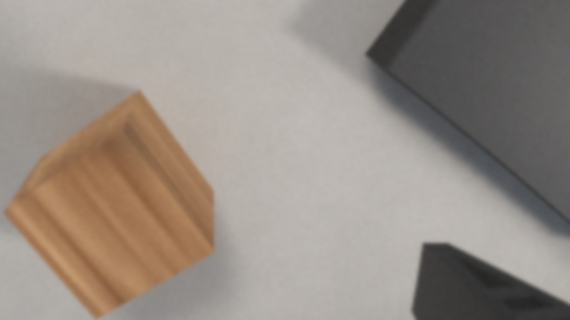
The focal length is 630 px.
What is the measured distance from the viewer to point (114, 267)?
0.157 metres

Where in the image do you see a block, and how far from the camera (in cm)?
[116,207], 15.1 cm

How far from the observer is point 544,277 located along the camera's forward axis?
0.222 meters

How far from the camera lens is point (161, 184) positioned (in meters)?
0.150

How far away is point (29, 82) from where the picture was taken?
0.175 m

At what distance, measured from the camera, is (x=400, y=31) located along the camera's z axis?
0.168 meters

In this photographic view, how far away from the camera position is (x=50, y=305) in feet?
0.668

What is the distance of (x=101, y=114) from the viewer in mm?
182

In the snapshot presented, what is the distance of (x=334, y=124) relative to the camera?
0.627ft
